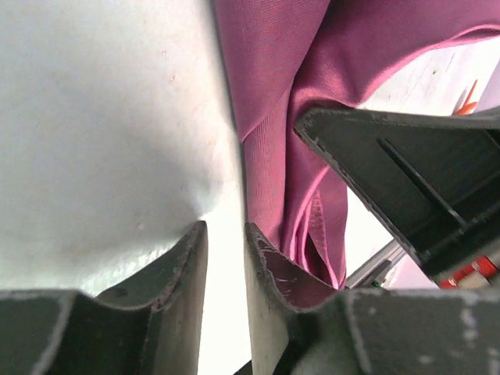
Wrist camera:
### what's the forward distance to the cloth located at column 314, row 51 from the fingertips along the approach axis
The cloth is 53 mm ahead.

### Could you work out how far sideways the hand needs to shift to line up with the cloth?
Just about 39 mm to the right.

